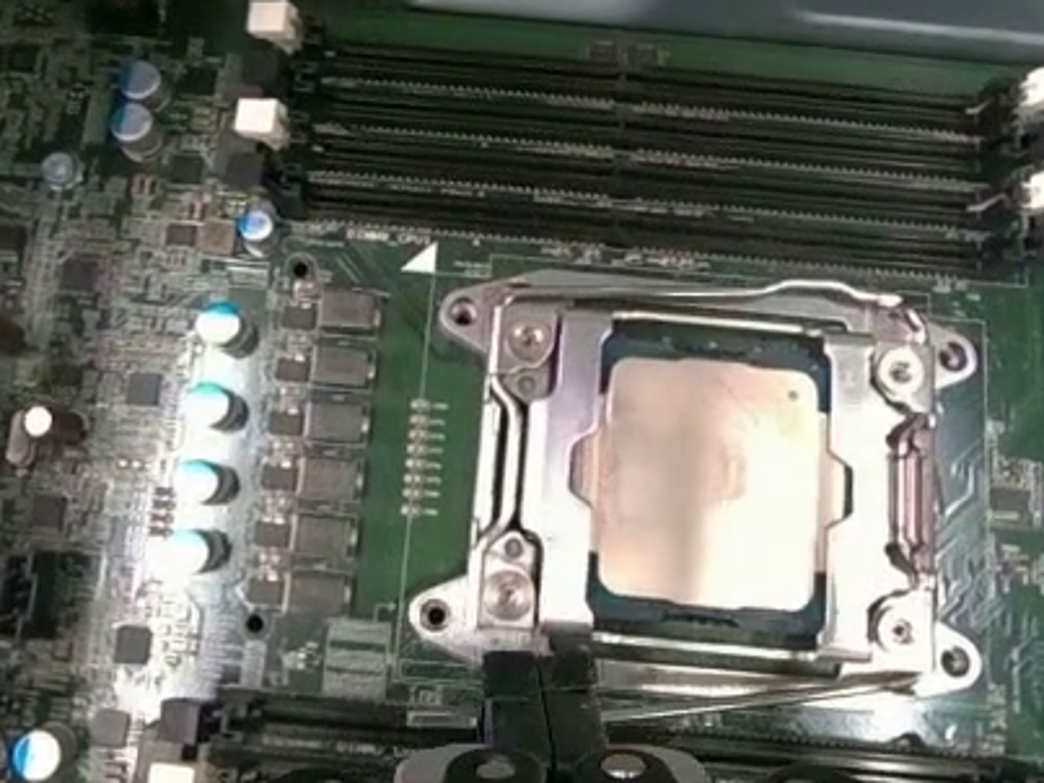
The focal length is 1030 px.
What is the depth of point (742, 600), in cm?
17.9
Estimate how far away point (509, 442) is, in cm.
18.7
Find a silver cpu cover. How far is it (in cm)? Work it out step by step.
Pixel: (739, 480)
Edges: (480, 476), (936, 494)
Size in pixels = √((936 - 480)² + (494 - 476)²) = 456 px
Real size ≈ 8.3 cm
Depth = focal length · real size / size in pixels = 1030 · 8.3 / 456 = 18.7 cm
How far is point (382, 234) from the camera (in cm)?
20.0
